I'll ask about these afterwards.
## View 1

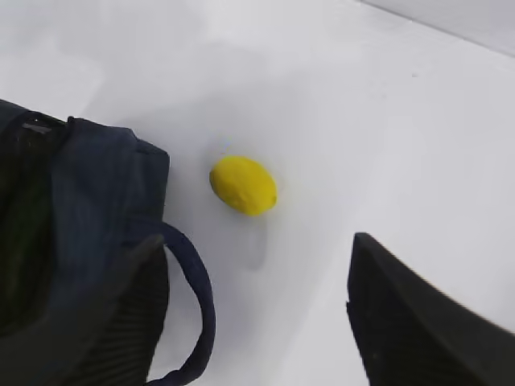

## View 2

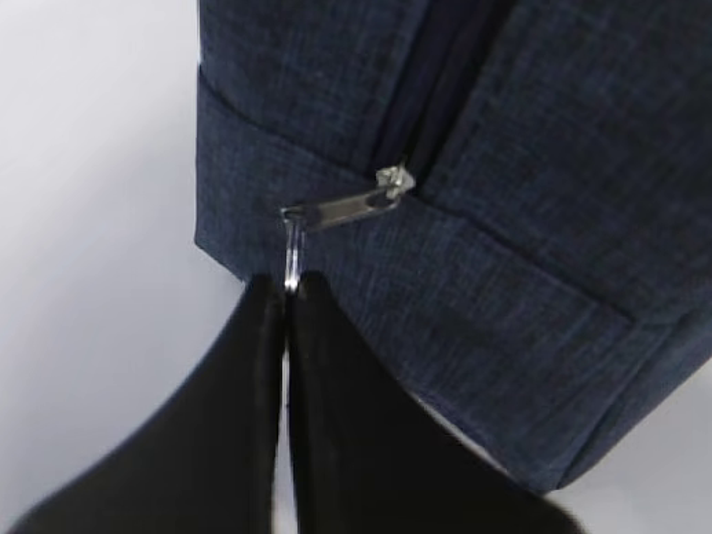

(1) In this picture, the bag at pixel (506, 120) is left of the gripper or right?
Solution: right
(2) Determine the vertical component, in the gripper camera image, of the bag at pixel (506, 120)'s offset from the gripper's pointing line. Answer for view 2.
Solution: up 4.0 cm
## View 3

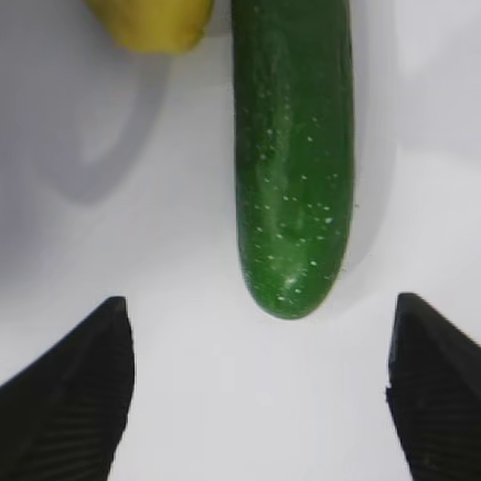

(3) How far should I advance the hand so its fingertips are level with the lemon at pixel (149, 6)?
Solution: 10.1 cm
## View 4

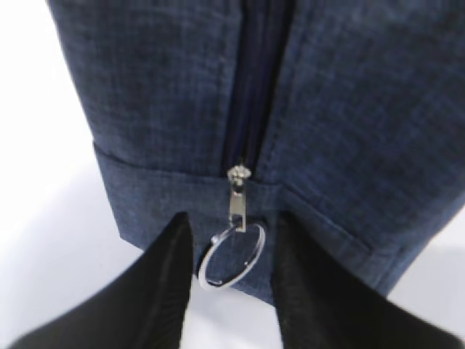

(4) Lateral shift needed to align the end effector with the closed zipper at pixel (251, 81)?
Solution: right 0.5 cm
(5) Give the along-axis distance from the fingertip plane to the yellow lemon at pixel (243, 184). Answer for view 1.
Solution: 25.3 cm
